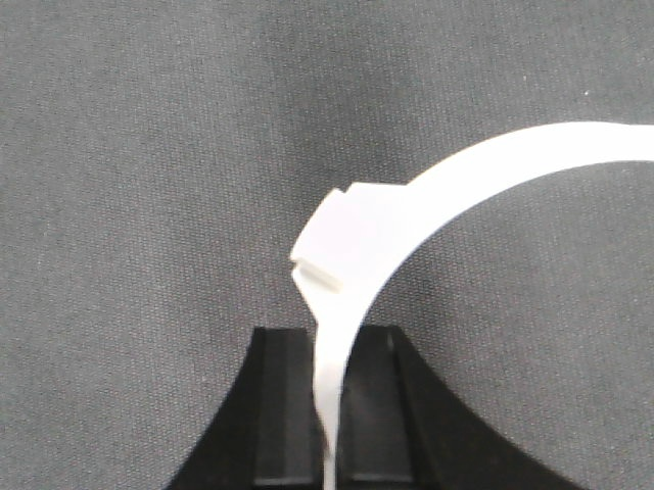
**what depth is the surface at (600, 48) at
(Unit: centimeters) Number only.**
23.2

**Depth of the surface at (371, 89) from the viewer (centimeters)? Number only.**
24.6

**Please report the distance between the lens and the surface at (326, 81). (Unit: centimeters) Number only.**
25.0

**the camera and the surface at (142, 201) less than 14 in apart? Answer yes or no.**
yes

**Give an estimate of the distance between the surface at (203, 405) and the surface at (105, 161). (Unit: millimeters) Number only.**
134

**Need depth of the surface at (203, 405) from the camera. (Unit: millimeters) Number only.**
248

